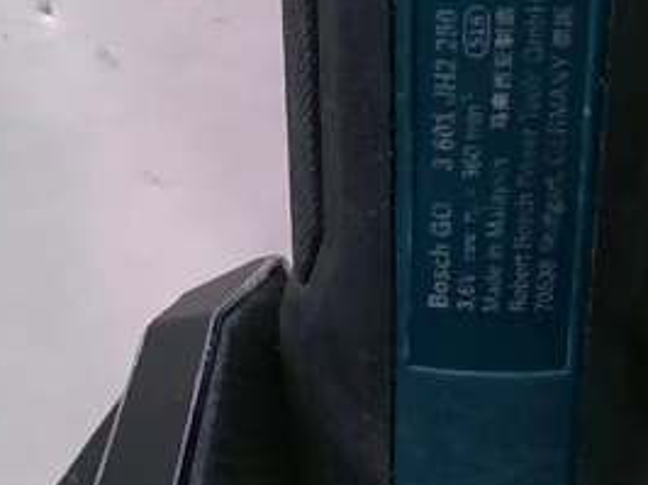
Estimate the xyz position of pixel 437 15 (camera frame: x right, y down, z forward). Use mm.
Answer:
(8, -16, 66)

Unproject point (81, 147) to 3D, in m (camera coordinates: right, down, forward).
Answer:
(-0.027, -0.011, 0.108)

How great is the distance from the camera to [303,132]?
77mm

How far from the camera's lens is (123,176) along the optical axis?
0.356 feet

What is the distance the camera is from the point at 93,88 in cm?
10.5

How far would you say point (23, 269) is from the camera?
0.380 ft

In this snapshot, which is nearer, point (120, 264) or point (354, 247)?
point (354, 247)

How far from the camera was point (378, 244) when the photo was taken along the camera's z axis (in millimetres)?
73

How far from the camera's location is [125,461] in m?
0.07

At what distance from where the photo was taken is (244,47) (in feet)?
0.33

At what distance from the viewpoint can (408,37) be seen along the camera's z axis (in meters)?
0.07

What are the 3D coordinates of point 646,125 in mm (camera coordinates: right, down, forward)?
(24, -9, 69)

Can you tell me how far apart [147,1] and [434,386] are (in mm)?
51

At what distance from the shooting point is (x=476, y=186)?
7.0cm

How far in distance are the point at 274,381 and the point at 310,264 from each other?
0.52 inches

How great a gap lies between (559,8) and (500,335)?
2.5 cm

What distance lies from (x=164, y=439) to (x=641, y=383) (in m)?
0.04

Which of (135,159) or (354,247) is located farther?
(135,159)

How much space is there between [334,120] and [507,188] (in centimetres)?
1.4

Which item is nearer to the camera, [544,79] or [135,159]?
[544,79]
